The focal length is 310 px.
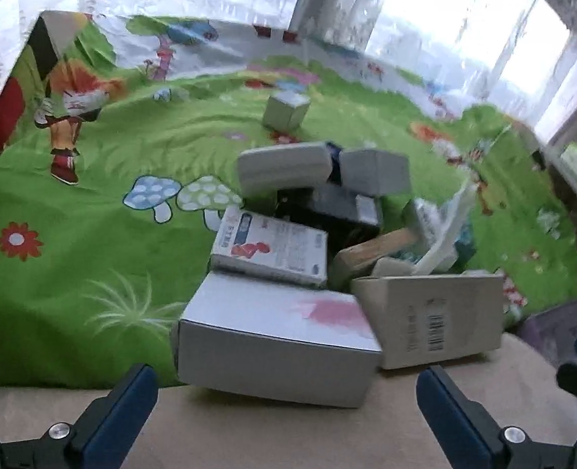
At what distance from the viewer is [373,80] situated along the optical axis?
0.607 metres

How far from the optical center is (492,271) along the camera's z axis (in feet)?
0.995

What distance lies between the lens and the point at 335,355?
122mm

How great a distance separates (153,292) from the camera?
183 millimetres

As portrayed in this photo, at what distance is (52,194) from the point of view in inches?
7.31

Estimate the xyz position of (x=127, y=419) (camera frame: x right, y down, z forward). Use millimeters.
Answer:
(-49, 55, 74)

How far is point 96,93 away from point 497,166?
655mm

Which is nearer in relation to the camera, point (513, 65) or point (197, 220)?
point (197, 220)

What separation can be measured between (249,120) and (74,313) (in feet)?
0.969

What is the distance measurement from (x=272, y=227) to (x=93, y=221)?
0.129 m

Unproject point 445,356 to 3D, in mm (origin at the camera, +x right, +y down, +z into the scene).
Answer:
(92, 68, 156)

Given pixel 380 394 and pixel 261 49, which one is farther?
pixel 261 49

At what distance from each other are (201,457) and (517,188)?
62.4cm

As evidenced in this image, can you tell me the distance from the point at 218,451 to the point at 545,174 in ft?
2.216

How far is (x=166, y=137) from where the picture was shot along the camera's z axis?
0.302m

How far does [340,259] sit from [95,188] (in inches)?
7.85

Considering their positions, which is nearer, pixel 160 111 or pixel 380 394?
pixel 380 394

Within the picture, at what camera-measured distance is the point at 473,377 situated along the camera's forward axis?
0.151m

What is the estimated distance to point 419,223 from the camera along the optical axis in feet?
0.910

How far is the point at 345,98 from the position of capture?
1.727 ft

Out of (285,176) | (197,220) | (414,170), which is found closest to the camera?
(285,176)

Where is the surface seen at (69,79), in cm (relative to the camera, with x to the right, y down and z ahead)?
(-26.4, -20.1, 28.2)

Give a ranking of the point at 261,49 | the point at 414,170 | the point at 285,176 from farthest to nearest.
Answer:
the point at 261,49 → the point at 414,170 → the point at 285,176
